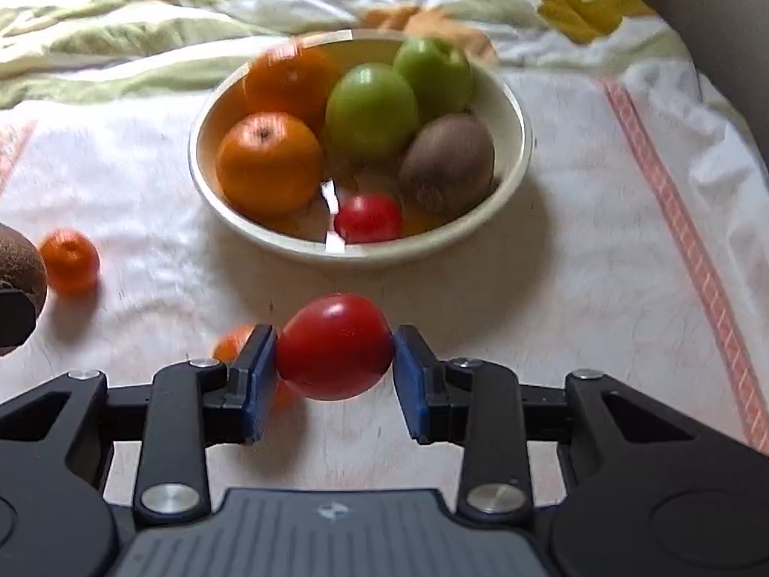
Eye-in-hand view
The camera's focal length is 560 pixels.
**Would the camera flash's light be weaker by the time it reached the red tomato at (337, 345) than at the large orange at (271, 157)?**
no

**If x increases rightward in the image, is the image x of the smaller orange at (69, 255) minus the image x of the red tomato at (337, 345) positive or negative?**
negative

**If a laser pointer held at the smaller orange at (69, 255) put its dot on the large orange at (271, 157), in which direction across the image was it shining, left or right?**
right

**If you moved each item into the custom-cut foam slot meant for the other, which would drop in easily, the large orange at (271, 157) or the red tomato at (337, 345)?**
the red tomato

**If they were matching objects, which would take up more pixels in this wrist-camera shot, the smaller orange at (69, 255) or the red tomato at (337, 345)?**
the red tomato

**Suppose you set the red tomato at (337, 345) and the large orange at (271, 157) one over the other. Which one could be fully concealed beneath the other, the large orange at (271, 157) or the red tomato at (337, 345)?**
the red tomato

